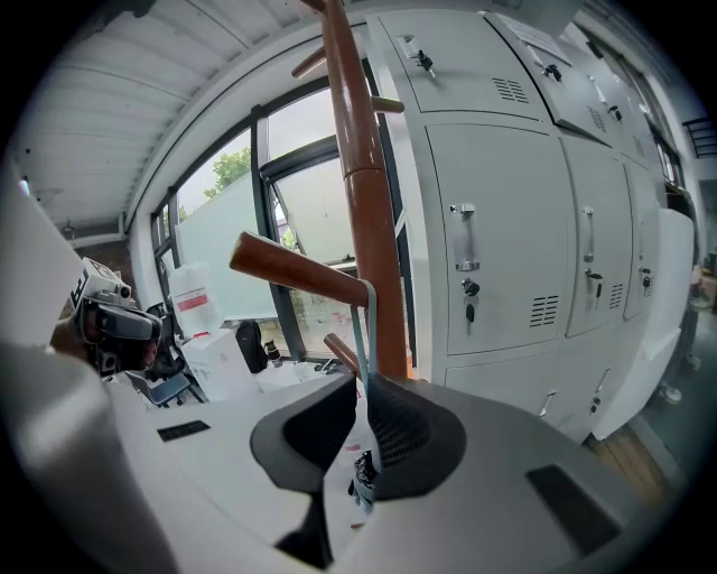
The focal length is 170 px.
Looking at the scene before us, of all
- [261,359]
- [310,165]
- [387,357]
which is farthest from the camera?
[261,359]

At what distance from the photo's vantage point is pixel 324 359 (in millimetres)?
1338

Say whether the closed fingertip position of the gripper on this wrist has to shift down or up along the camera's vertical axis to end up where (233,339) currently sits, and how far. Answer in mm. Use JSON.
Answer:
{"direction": "down", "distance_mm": 305}

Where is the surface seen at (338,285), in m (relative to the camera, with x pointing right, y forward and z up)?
(-0.013, 0.099, 0.002)

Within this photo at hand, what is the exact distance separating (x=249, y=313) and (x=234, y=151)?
156.4 centimetres

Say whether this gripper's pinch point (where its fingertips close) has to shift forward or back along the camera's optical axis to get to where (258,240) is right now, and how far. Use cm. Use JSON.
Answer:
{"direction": "back", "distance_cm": 4.5}

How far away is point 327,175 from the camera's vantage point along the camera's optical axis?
3.435 ft

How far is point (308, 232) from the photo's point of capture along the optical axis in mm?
1230

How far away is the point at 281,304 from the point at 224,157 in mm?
1620

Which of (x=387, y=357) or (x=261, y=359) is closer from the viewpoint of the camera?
(x=387, y=357)

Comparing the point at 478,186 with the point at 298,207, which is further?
the point at 298,207

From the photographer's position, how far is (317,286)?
88 mm

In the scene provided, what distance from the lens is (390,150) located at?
816 millimetres

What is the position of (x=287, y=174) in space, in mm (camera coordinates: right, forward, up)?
(-533, 1036, 836)

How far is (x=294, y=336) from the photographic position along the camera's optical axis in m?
1.31

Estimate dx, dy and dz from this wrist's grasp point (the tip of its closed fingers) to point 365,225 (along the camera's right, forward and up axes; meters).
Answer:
(0.011, 0.006, 0.097)

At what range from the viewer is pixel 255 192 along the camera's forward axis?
104.7cm

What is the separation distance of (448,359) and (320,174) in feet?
4.27

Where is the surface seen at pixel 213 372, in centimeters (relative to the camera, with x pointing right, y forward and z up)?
(-93.6, 80.6, -53.3)

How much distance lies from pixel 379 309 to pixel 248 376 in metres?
1.45

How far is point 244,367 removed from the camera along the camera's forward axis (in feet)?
3.49

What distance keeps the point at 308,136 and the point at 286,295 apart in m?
1.26

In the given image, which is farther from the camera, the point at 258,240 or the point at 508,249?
the point at 508,249

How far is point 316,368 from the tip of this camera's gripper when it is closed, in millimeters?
1354

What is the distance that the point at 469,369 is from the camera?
299mm

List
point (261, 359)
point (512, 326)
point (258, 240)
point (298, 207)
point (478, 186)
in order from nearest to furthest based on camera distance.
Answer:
point (258, 240) < point (478, 186) < point (512, 326) < point (298, 207) < point (261, 359)

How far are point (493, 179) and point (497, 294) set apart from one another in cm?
19.9
